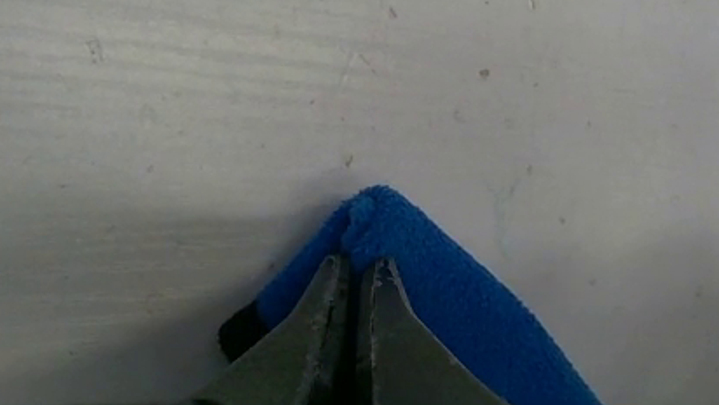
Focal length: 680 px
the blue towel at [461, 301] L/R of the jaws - right
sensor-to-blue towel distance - 6.3 inches
